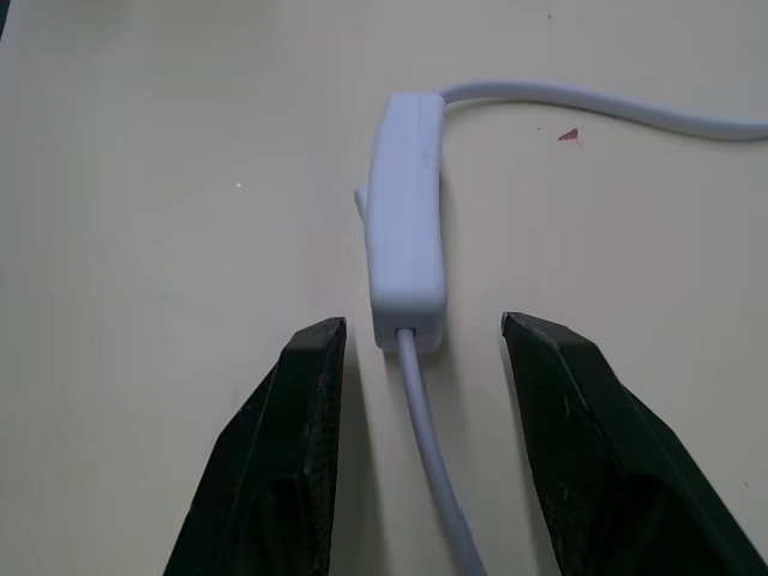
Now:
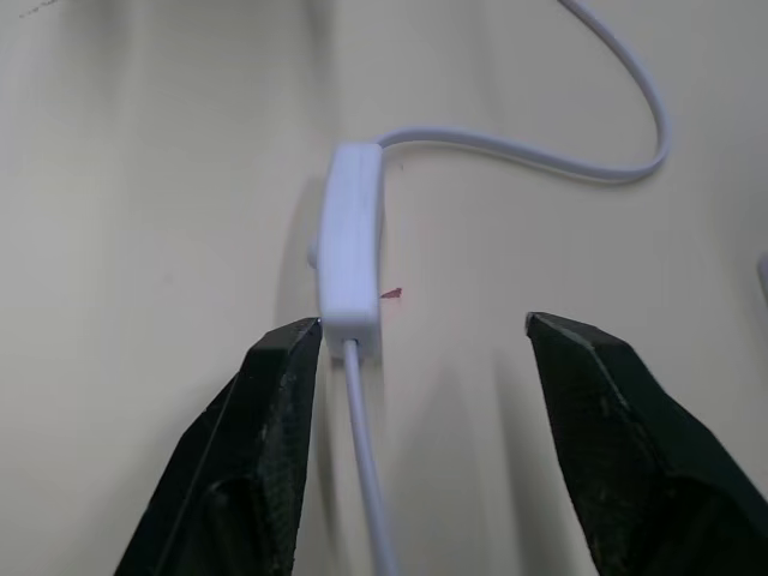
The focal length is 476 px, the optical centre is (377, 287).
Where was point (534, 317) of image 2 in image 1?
on the gripper
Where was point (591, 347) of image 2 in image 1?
on the gripper
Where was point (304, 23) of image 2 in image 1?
out of view
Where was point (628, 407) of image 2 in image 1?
on the gripper
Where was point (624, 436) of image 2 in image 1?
on the gripper
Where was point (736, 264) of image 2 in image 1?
out of view
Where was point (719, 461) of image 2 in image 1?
on the gripper
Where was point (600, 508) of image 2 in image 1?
on the gripper
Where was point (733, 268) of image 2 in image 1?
out of view
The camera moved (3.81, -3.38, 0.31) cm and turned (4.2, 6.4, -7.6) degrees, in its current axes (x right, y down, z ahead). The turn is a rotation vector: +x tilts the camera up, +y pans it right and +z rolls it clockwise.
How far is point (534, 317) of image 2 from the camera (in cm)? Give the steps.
In image 1: it moves with the camera, so can't triangulate
Depth by eye ~ 9.9 cm
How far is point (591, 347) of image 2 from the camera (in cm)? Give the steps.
In image 1: it moves with the camera, so can't triangulate
Depth by eye ~ 7.7 cm
